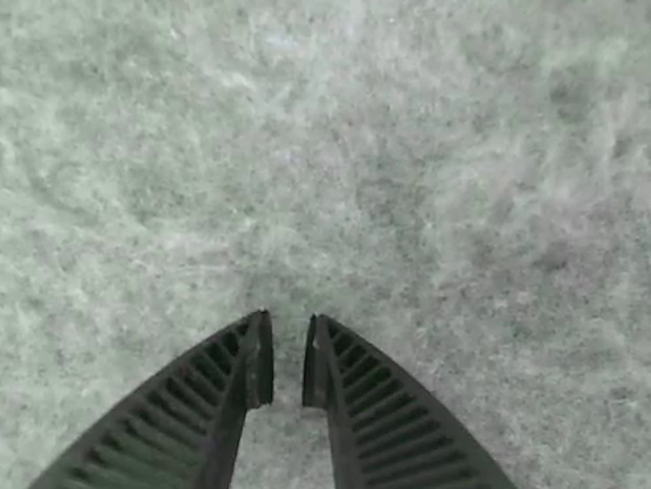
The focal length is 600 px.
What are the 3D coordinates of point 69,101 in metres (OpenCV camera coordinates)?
(-0.052, -0.029, 0.120)

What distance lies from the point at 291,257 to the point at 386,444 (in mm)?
49

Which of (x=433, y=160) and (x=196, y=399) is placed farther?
(x=433, y=160)

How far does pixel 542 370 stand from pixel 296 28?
3.67 inches

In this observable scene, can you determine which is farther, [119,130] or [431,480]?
[119,130]

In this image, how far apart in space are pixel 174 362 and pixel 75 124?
54 mm

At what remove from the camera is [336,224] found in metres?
0.13

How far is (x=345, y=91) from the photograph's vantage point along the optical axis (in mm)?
128

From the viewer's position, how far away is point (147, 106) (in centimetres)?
12.2

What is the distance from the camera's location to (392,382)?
105 millimetres

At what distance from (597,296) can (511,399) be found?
30mm

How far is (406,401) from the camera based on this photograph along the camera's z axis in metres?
0.10

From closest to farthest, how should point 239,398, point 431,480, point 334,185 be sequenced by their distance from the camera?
point 431,480, point 239,398, point 334,185

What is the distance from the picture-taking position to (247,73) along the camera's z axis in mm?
125

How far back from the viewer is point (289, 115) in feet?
0.41

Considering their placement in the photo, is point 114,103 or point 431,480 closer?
point 431,480

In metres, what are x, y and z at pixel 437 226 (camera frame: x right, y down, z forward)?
(0.025, -0.004, 0.133)

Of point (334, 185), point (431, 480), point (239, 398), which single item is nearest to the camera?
point (431, 480)

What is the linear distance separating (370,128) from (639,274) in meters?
0.07

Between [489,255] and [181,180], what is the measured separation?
0.07m

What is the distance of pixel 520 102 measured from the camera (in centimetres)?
13.3

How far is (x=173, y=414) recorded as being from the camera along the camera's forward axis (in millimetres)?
95

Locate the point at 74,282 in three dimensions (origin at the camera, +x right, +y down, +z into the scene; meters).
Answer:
(-0.052, 0.008, 0.122)
